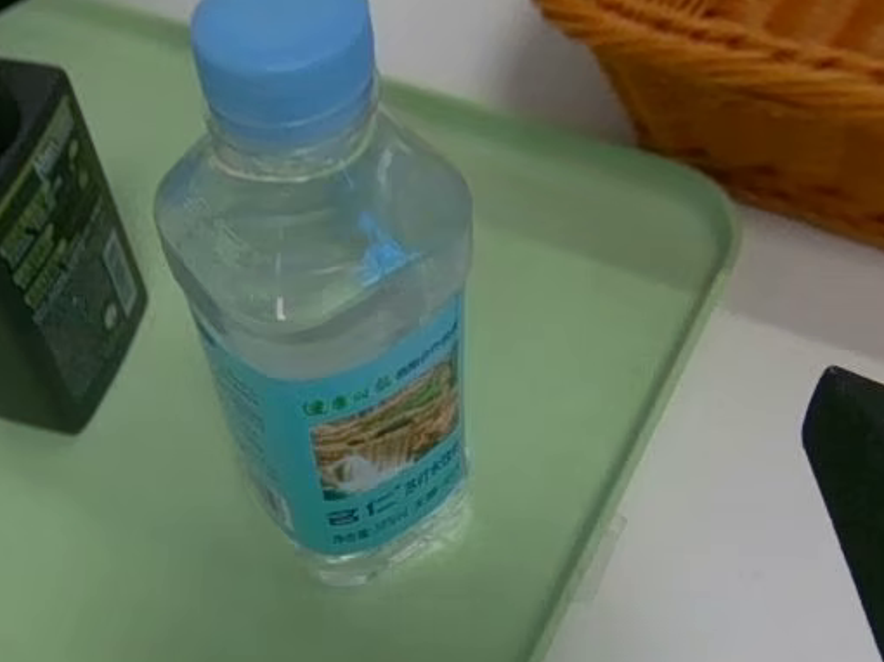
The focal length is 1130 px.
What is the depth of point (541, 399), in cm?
35.2
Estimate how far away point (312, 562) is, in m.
0.323
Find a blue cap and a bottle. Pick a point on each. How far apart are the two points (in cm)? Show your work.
Blue cap: pixel (278, 25), depth: about 20.4 cm
Bottle: pixel (316, 207), depth: about 22.4 cm
Gap across the image: about 3.0 cm
Depth gap = 22.4 - 20.4 = 2.0 cm
Straight-line distance = sqrt(gap across the image^2 + depth gap^2) = sqrt(3.0^2 + 2.0^2) = 3.6 cm
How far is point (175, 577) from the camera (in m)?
0.338
